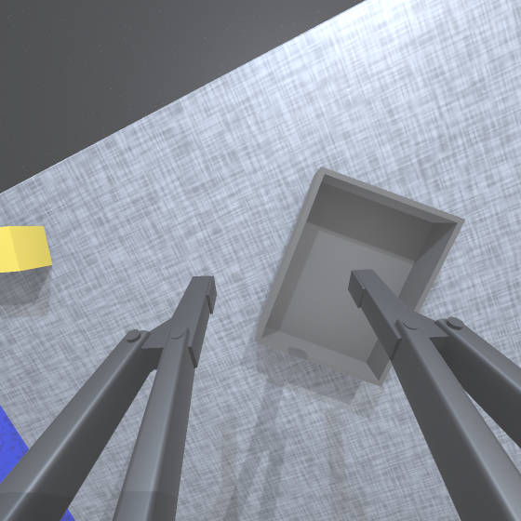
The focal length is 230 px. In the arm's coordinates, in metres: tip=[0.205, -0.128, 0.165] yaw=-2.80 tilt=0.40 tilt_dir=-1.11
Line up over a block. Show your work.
Block: pixel (23, 248)
Where the gripper would land: (278, 260)
Error right in the image ≈ -0.190 m
Error up in the image ≈ 0.018 m
Image right, in the arm's axes = (cos(yaw), sin(yaw)) = (cos(-2.80), sin(-2.80)) = (-0.942, -0.335)
Image up, in the arm's axes = (-sin(yaw), cos(yaw)) = (0.335, -0.942)
Move = error right · image right + error up · image up = -0.190 · (-0.942, -0.335) + 0.018 · (0.335, -0.942) = (0.185, 0.047) m
Target = tip + move = (0.205, -0.128) + (0.185, 0.047) = (0.390, -0.081) m
Length of the move = √(0.185² + 0.047²) = 0.191 m
Already lined up (within 0.02 m)? 0.191 ≥ 0.02, so no
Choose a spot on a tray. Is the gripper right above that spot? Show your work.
Tray: pixel (327, 260)
Where the gripper would land: (278, 260)
Error right in the image ≈ 0.038 m
Error up in the image ≈ -0.001 m
Image right, in the arm's axes = (cos(yaw), sin(yaw)) = (cos(-2.80), sin(-2.80)) = (-0.942, -0.335)
Image up, in the arm's axes = (-sin(yaw), cos(yaw)) = (0.335, -0.942)
Move = error right · image right + error up · image up = 0.038 · (-0.942, -0.335) + (-0.001) · (0.335, -0.942) = (-0.036, -0.012) m
Target = tip + move = (0.205, -0.128) + (-0.036, -0.012) = (0.169, -0.140) m
Length of the move = √((-0.036)² + (-0.012)²) = 0.038 m
Lined up (within 0.02 m)? 0.038 ≥ 0.02, so no
